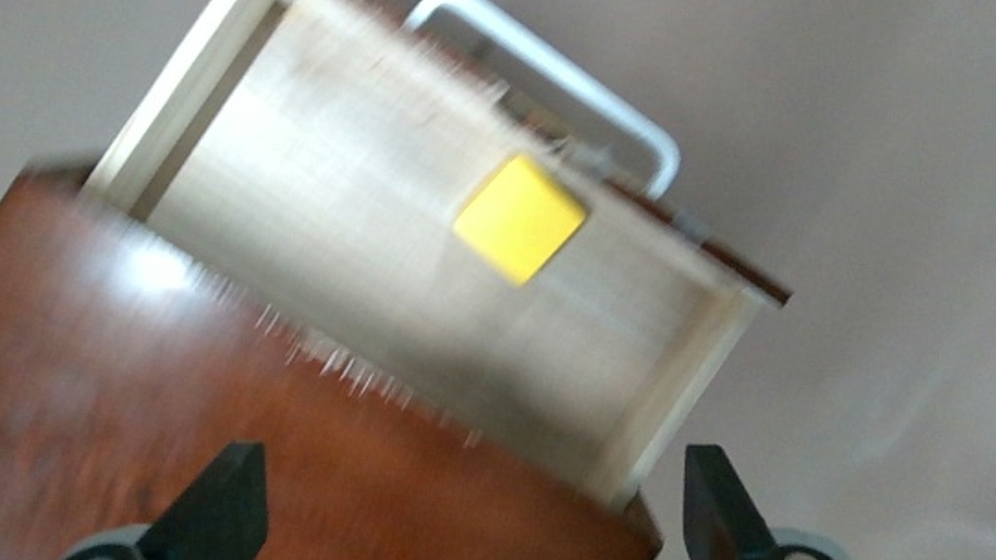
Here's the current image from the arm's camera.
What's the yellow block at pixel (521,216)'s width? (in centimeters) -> 5.2 cm
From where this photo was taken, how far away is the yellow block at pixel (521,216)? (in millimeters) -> 371 mm
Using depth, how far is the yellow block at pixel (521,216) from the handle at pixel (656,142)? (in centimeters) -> 9.6 cm
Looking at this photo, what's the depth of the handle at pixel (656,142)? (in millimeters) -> 411 mm
